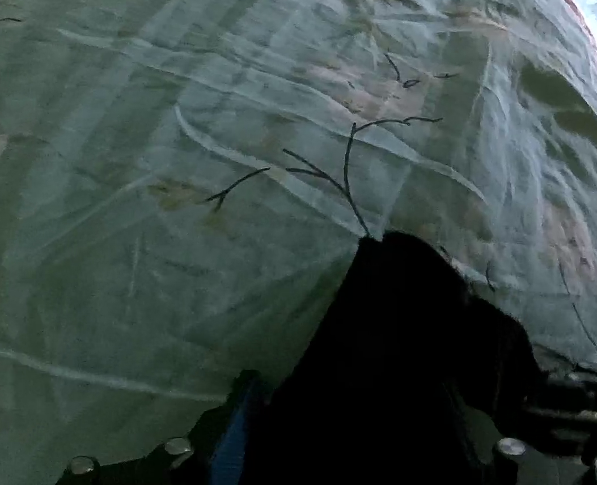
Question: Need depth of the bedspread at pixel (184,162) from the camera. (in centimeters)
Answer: approx. 12.0 cm

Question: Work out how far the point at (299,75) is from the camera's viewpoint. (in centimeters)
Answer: approx. 14.6 cm

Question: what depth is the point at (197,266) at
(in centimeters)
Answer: approx. 11.2 cm

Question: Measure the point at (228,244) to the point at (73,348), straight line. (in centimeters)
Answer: approx. 6.4 cm

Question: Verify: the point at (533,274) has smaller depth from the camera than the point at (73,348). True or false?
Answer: false

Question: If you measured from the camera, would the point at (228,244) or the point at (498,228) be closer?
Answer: the point at (228,244)

